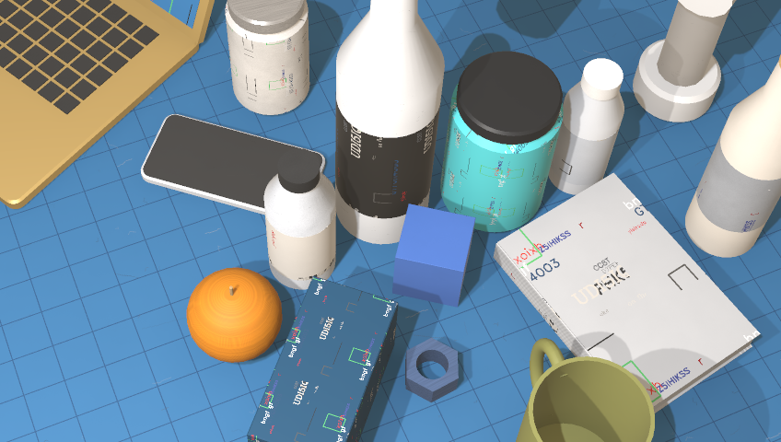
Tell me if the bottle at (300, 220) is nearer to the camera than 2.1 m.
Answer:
Yes
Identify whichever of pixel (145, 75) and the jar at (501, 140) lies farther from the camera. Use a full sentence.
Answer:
From the camera's viewpoint, the farther of pixel (145, 75) and the jar at (501, 140) is pixel (145, 75).
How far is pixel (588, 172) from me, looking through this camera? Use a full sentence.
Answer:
The camera sees pixel (588, 172) at a depth of 1.067 m.
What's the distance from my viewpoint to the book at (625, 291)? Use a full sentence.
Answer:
Relative to the camera, the book at (625, 291) sits at a depth of 1.024 m.
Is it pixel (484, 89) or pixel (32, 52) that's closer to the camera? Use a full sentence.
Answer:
Of pixel (32, 52) and pixel (484, 89), the one nearer the lens is pixel (484, 89).
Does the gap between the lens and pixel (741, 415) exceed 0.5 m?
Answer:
Yes
